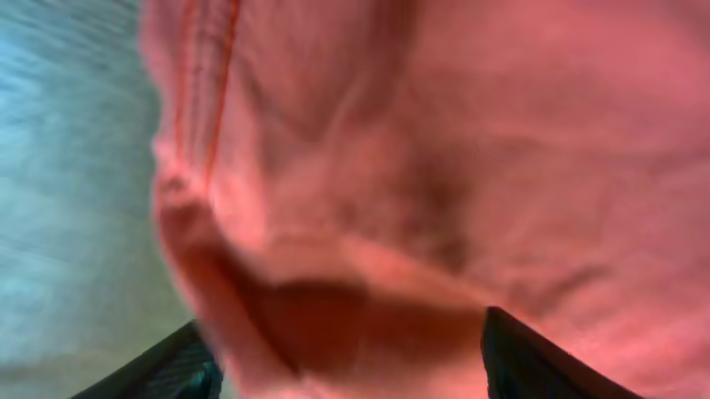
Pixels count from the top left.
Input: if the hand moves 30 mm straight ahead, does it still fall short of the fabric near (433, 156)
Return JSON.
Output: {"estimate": false}
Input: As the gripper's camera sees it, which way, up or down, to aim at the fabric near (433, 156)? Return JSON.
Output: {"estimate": "up"}
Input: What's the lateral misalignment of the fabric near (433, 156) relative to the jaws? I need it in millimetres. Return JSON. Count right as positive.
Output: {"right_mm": 20}
